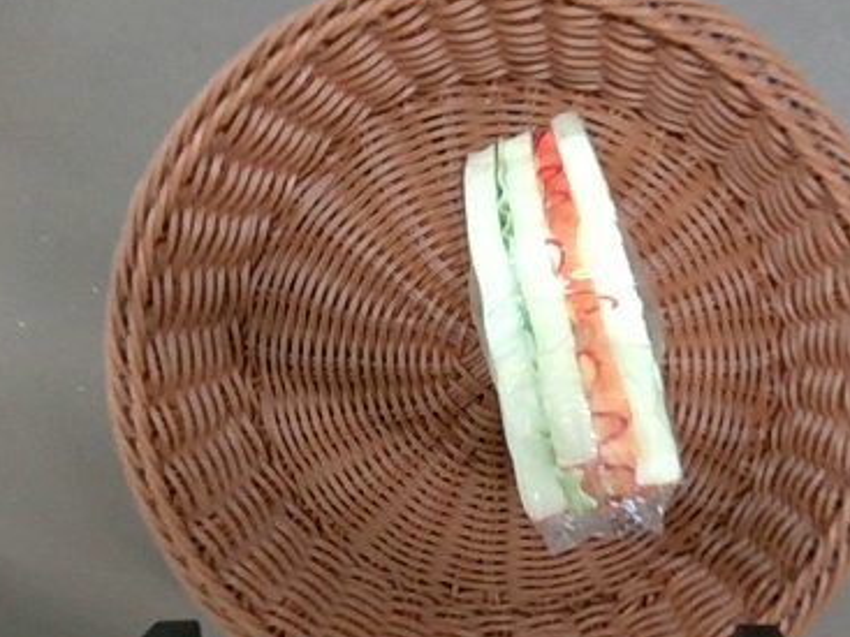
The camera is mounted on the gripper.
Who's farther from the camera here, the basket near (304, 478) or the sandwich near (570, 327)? The basket
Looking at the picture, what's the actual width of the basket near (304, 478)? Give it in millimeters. Approx. 287 mm
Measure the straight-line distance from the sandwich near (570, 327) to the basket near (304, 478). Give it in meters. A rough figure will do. Approx. 0.16 m
